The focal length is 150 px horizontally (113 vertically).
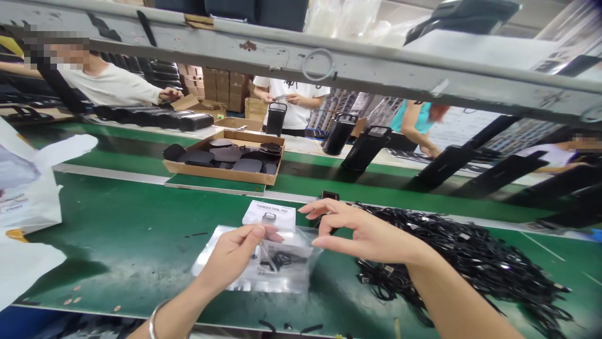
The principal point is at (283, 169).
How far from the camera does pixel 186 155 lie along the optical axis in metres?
0.493

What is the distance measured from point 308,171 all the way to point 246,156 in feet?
1.763

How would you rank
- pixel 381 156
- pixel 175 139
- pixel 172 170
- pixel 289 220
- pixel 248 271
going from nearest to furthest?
pixel 248 271 < pixel 289 220 < pixel 172 170 < pixel 175 139 < pixel 381 156

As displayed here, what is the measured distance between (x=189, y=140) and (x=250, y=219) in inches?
28.73

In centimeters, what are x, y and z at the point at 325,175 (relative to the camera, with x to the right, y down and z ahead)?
(26.3, 5.0, 92.9)

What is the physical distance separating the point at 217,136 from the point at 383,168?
3.053ft

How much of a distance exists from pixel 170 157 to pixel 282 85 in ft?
2.716

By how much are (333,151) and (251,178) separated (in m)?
0.580

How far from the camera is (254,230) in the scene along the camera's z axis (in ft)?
0.650

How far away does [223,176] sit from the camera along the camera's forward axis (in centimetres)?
44.3

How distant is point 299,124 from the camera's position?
102.0 centimetres

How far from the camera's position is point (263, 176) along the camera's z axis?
17.57 inches

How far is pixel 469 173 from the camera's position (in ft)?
3.149

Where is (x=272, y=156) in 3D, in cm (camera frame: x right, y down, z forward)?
(-4.5, -6.3, 56.5)

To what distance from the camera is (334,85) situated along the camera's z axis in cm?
55.4

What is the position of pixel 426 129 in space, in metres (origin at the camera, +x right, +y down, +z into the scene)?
(1.018, -0.379, 1.053)

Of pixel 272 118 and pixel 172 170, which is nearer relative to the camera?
pixel 172 170

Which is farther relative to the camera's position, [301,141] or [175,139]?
[301,141]

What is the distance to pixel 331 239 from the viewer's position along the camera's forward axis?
16.8 cm

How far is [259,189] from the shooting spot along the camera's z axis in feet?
1.509

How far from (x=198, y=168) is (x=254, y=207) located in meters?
0.227

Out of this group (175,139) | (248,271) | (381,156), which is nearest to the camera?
(248,271)
